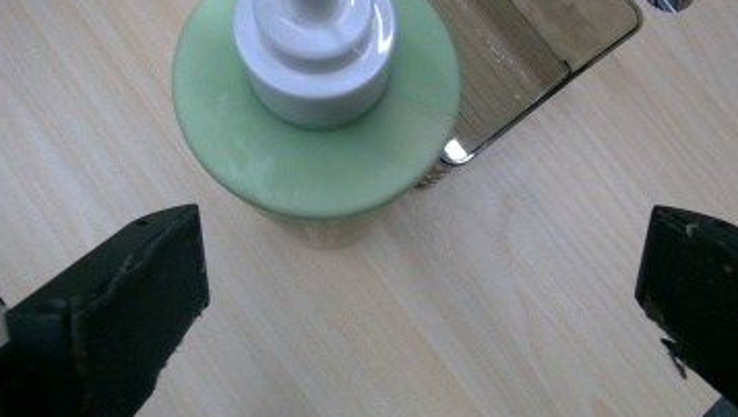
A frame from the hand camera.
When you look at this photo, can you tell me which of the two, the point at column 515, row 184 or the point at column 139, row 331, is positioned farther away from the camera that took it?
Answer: point at column 515, row 184
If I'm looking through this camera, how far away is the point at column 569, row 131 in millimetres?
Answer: 321
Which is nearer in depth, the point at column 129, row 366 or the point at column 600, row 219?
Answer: point at column 129, row 366
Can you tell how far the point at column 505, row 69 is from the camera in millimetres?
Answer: 324
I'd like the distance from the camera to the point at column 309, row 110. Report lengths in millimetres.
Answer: 105
